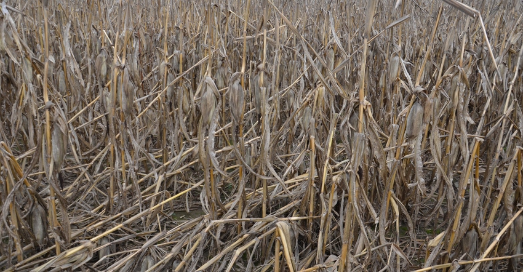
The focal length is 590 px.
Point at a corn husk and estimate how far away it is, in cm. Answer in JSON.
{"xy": [236, 98], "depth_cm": 255.2}
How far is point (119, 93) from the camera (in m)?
2.791
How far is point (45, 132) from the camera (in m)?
2.405
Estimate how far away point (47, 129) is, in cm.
235.6
